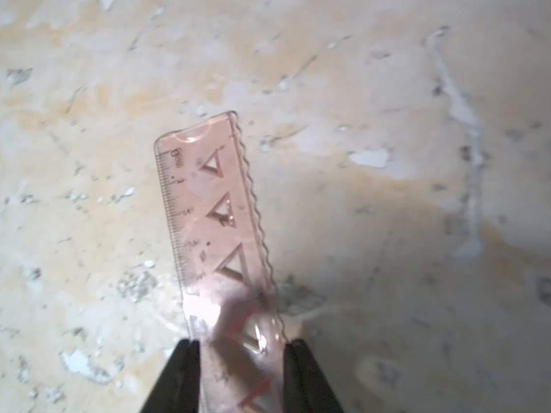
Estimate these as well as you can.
**Side offset from my fingertips to the ruler at (x=219, y=250)?**
left: 0.5 centimetres

**Forward gap along the gripper's pointing direction between gripper tips and the ruler at (x=219, y=250)?**
2.2 centimetres

